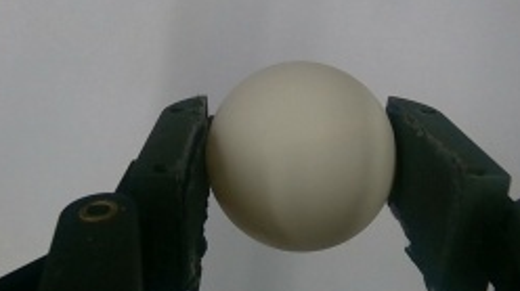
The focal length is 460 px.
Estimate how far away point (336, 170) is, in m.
0.077
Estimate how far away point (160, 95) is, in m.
0.345
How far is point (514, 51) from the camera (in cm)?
27.8
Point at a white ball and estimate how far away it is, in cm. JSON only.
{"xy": [298, 151], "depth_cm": 7.7}
